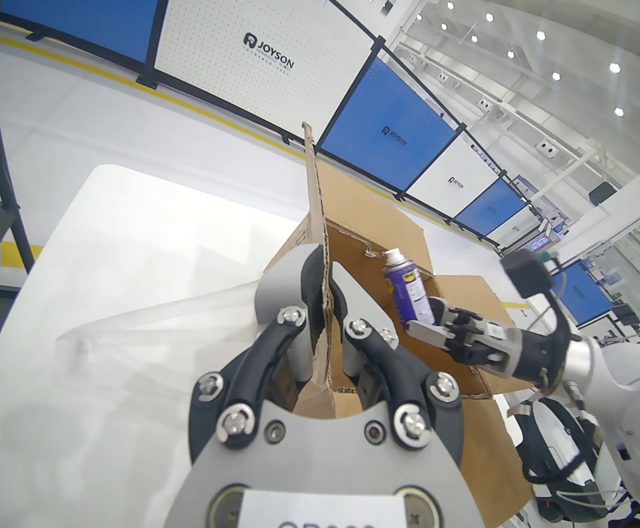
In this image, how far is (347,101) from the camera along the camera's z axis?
2.210 metres

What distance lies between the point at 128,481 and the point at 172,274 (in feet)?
0.814

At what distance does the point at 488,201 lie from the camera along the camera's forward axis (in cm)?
394.0

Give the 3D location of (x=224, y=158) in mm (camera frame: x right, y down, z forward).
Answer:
(-744, -780, 1726)

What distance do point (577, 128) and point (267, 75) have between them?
25.683ft

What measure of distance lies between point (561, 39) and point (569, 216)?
4177 millimetres

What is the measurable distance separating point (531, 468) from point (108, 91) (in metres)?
3.600

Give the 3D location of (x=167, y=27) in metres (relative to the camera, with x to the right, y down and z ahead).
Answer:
(-1.117, -1.666, 1.527)

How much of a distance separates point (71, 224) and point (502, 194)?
4.988 metres

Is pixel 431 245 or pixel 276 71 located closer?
pixel 276 71

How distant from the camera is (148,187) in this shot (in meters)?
0.422

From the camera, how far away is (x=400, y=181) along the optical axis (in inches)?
124.08

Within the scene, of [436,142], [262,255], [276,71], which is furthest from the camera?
[436,142]

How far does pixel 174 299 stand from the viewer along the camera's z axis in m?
0.339

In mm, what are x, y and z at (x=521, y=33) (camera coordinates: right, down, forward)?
(4258, -5041, 4538)

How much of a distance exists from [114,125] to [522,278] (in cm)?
199.2

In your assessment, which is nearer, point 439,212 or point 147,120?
point 147,120

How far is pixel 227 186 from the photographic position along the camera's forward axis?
5.144ft

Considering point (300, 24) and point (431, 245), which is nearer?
point (300, 24)

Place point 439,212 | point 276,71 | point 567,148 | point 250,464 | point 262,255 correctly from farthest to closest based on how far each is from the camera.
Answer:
point 567,148 > point 439,212 > point 276,71 > point 262,255 > point 250,464

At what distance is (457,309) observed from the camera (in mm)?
320

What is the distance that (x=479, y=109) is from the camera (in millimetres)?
5713

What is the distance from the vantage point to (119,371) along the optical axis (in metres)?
0.257
